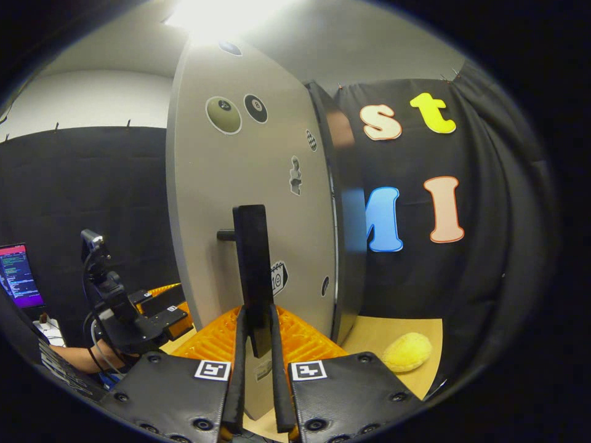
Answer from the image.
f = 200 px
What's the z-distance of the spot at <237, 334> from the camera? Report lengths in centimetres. Approximately 9cm.
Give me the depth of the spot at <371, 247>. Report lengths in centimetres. The camera is 80cm from the spot at <371, 247>.
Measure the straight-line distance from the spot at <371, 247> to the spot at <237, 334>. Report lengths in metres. That's roughly 0.80m.
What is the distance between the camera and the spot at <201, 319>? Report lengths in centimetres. 10cm.
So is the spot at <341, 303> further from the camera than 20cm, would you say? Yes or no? yes
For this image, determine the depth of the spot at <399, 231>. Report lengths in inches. Maybe 30in.
